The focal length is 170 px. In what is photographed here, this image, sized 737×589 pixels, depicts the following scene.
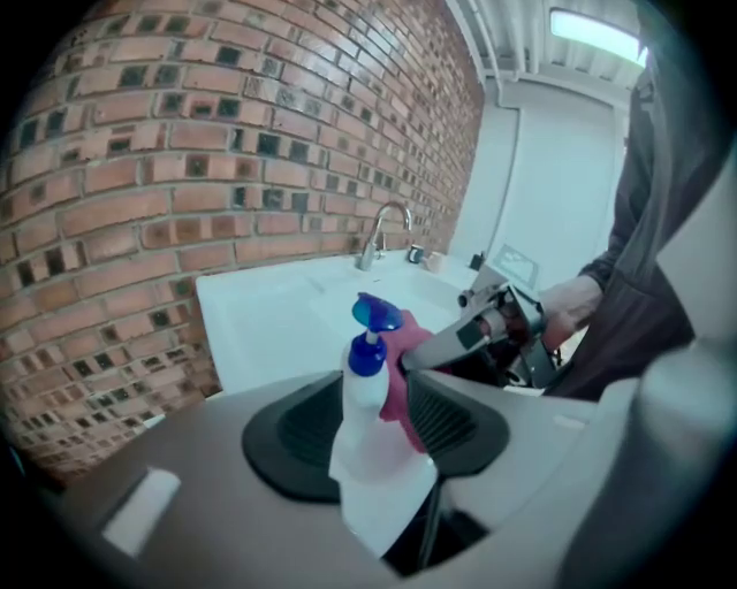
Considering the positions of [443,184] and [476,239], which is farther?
[476,239]

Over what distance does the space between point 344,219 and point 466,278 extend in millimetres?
745

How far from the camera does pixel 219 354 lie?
0.197 metres

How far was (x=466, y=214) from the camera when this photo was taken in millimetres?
1505

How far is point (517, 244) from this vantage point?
1294mm

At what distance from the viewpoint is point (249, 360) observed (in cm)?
21.8

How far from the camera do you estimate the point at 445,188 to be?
3.403ft

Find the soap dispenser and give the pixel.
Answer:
(366, 398)

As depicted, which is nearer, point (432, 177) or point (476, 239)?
point (432, 177)

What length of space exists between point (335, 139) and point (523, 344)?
0.580 meters

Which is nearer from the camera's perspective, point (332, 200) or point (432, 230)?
point (332, 200)

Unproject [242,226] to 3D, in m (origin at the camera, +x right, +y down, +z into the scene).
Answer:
(-0.282, -0.147, 0.322)

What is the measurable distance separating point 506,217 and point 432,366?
1842 millimetres

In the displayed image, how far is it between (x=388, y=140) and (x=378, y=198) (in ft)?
0.726

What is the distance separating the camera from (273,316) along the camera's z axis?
1.045 feet

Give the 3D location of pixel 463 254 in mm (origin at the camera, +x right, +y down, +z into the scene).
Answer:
(952, -378, 1621)

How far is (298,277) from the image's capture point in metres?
0.447

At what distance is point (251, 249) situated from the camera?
36.1 centimetres
